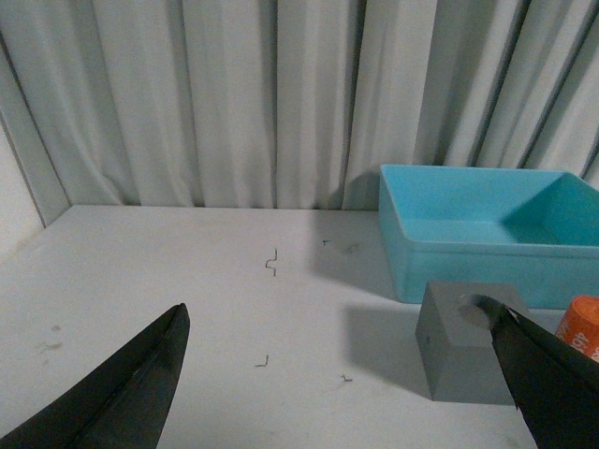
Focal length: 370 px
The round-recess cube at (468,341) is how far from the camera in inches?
That's 12.7 inches.

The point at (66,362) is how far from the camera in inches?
That's 15.7 inches.

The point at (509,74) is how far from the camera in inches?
That's 21.9 inches.

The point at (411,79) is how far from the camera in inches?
That's 21.4 inches.

